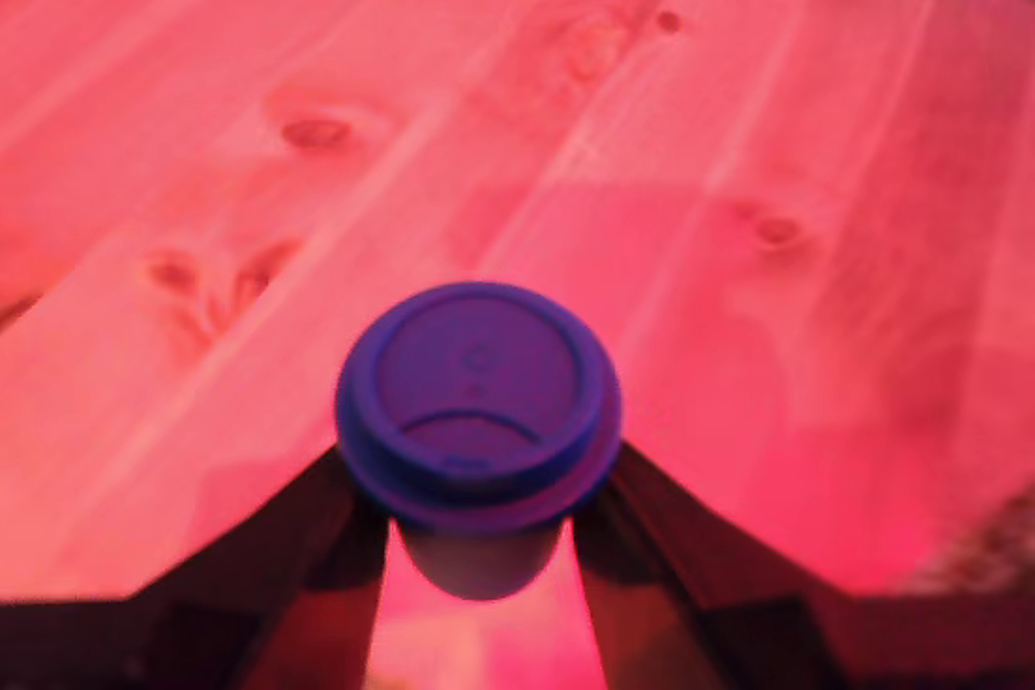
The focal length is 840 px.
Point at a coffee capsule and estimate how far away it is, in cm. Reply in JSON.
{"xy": [477, 400], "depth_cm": 10.1}
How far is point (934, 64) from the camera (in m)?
0.34
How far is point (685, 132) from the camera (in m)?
0.30
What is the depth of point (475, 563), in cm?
10.5
